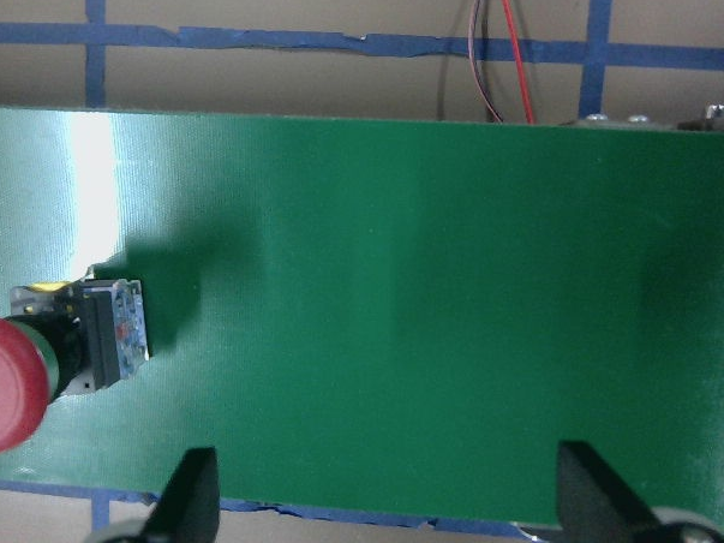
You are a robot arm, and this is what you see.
Question: to get to the red cap at (1, 380), which way does the gripper go and how far on each axis
[cm]
Answer: 10.4 centimeters left, 2.6 centimeters up, 0.8 centimeters back

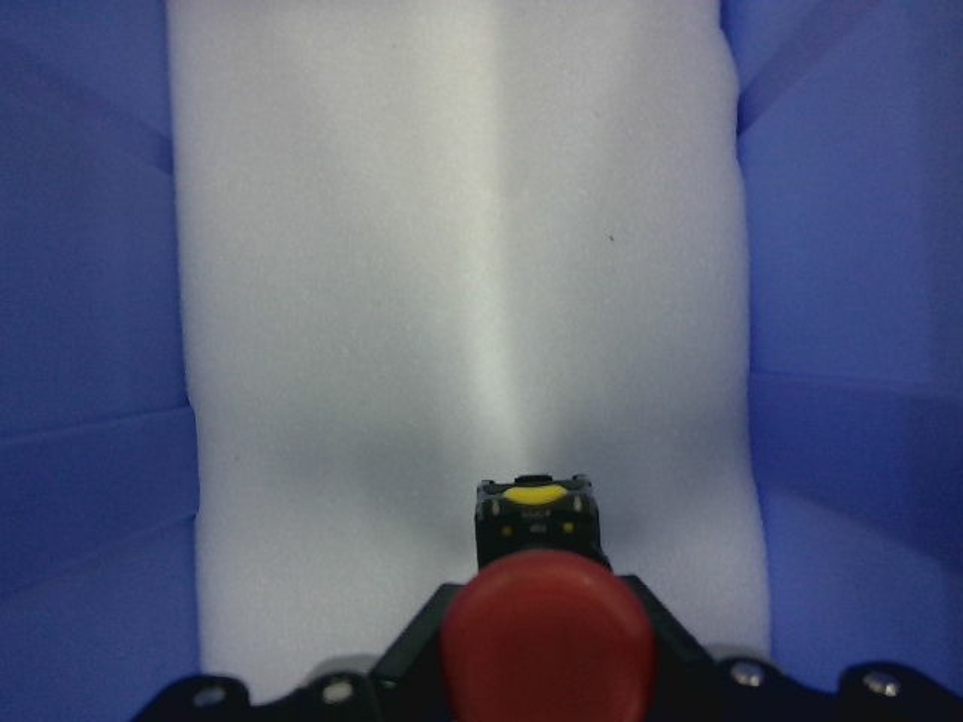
Question: to get to the yellow button at (522, 495), which way does the gripper go and how far on each axis
[cm]
Answer: 0.4 centimeters left, 2.9 centimeters up, 0.3 centimeters back

